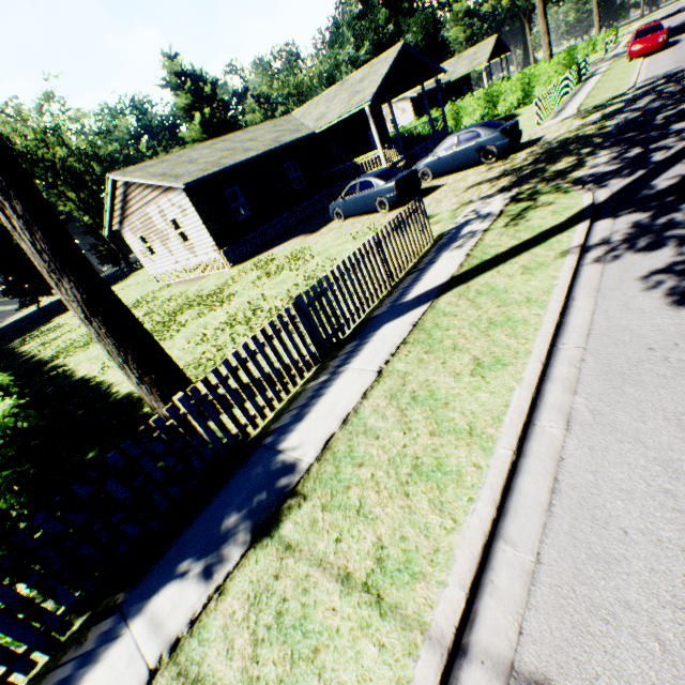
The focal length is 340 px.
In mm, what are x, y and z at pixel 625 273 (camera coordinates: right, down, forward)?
(4178, -1019, 5055)

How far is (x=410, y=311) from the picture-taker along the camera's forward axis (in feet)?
21.2

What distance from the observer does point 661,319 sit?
4070mm

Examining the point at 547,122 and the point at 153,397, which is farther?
the point at 547,122

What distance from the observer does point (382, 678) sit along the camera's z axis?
7.63 ft

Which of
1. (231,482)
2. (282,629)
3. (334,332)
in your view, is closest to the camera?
(282,629)

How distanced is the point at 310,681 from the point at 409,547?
1155mm

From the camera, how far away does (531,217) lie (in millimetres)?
7883

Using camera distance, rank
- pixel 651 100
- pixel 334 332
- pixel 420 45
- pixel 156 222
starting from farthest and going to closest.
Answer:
pixel 420 45, pixel 156 222, pixel 651 100, pixel 334 332

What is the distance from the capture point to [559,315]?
15.5ft

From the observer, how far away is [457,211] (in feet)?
35.2

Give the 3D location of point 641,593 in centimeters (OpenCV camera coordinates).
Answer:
(197, 165, 225)

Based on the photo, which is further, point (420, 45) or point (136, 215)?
point (420, 45)

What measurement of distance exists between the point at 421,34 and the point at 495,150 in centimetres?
5437

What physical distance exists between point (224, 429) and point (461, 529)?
11.1 ft

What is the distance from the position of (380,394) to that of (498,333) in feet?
6.22

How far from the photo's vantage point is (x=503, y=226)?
26.6ft

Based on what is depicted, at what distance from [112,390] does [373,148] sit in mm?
26433

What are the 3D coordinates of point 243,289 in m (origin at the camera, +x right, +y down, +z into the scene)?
(-3.95, -2.12, 13.68)

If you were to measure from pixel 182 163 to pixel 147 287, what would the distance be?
12416 mm

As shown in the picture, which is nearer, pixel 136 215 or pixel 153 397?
pixel 153 397

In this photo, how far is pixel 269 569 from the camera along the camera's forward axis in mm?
3295

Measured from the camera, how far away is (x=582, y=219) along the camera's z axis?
6.77 m
